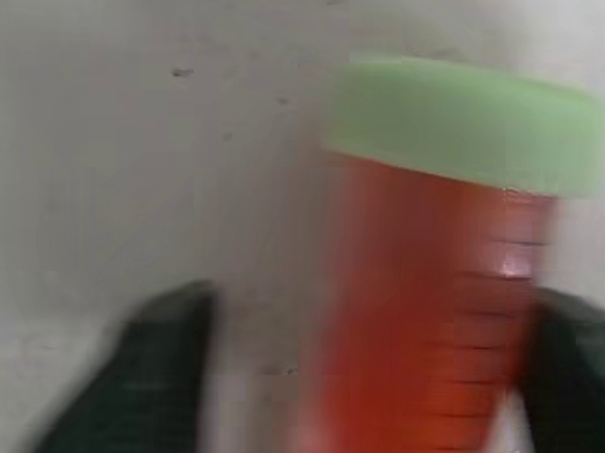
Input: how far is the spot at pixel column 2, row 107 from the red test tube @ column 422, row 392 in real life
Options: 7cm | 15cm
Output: 7cm
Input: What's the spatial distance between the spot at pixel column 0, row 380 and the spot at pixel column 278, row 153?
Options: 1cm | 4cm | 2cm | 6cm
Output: 6cm
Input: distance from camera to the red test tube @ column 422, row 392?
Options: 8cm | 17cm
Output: 8cm
